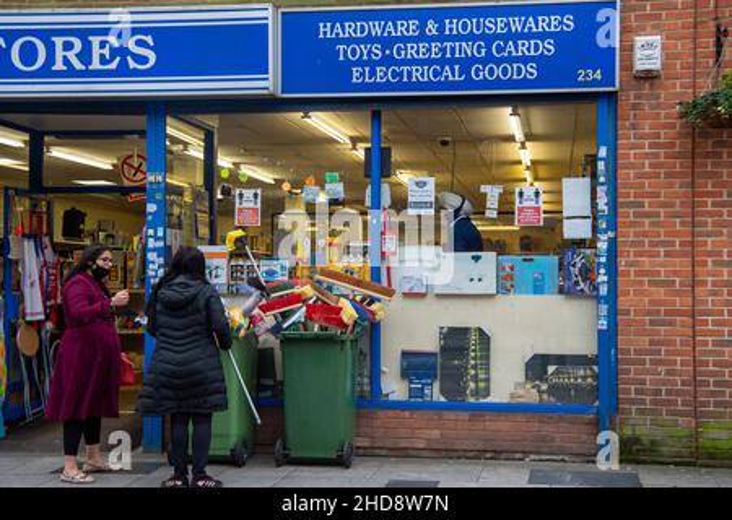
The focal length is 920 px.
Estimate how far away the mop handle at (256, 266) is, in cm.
781.2
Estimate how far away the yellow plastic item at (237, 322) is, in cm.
702.3
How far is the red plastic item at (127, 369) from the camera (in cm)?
740.2
